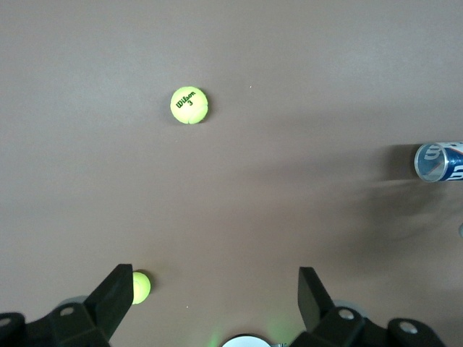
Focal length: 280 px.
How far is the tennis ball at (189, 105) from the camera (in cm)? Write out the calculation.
Real span ≈ 6.6 cm
Edge pixels: (189, 86), (189, 123)
Span in pixels = 123 − 86 = 37 px
Depth = focal length × real span ÷ span in pixels = 280 × 6.6 ÷ 37 = 49.9 cm
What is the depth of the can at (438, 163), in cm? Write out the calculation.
Real span ≈ 7.5 cm
Edge pixels: (438, 142), (439, 180)
Span in pixels = √((439 − 438)² + (180 − 142)²) = 38 px
Depth = focal length × real span ÷ span in pixels = 280 × 7.5 ÷ 38 = 55.3 cm
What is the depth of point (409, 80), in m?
0.55
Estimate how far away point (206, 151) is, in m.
0.58
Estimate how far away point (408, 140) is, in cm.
58.4
